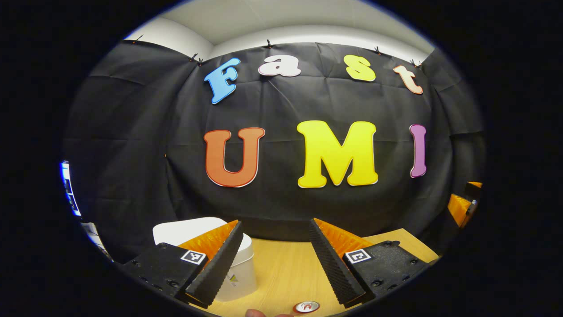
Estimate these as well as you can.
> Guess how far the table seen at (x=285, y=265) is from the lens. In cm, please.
~40 centimeters
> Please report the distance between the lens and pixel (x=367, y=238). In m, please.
~0.49 meters
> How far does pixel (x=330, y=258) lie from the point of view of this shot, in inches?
~3 inches
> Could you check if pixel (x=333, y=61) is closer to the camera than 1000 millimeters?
Yes
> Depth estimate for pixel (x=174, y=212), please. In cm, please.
~61 centimeters
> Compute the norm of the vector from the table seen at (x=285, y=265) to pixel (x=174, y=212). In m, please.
~0.69 meters
